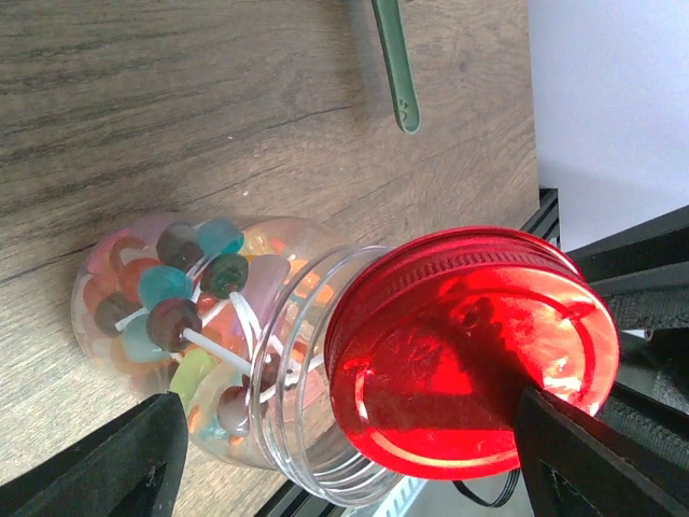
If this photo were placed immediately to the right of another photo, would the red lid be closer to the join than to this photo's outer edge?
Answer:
No.
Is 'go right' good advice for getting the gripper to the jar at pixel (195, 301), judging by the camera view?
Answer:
No.
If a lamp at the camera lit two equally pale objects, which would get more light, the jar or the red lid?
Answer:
The red lid.
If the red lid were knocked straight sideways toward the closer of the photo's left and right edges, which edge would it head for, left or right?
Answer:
Right.
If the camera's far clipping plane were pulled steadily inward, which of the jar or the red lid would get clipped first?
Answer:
The jar.
